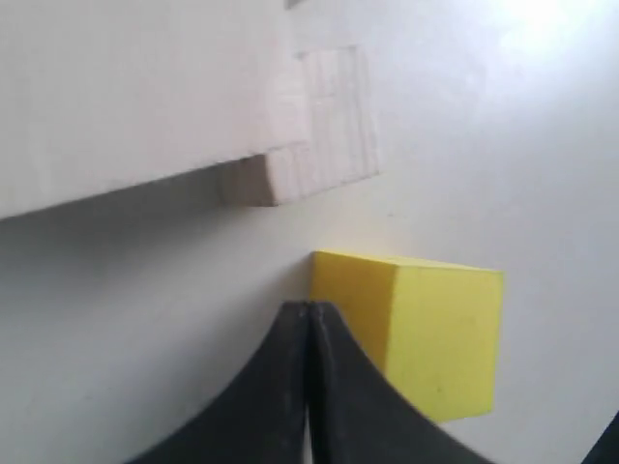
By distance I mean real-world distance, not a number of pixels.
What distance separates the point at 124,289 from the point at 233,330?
0.049m

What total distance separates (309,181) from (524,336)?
21.4 cm

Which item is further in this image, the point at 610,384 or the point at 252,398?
the point at 610,384

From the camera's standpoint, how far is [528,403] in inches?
12.04

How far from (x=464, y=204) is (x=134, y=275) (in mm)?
184

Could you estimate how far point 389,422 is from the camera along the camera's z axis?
68mm

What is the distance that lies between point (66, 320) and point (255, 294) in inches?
2.90

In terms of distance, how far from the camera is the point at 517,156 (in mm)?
298

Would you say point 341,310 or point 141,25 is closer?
point 141,25

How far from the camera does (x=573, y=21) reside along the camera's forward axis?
0.324 meters

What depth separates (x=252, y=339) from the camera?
0.686 feet

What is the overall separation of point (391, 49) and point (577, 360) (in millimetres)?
251

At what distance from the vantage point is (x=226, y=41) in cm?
11.6

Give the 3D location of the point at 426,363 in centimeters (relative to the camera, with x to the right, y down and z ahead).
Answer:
(4.5, 5.8, 18.2)

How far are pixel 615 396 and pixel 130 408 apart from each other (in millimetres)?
350

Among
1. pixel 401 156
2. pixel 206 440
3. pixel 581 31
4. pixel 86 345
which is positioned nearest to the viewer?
pixel 206 440

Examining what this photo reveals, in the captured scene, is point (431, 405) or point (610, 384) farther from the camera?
point (610, 384)

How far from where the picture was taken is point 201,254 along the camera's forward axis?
0.645ft

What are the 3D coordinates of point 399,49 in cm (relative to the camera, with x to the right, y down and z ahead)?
(4.8, -8.3, 24.8)

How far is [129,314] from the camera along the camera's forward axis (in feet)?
0.599

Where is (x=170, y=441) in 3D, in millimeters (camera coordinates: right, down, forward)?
(-18, 30, 62)

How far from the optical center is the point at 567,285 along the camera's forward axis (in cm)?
32.6

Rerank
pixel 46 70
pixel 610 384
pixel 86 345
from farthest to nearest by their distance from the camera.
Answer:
pixel 610 384, pixel 86 345, pixel 46 70
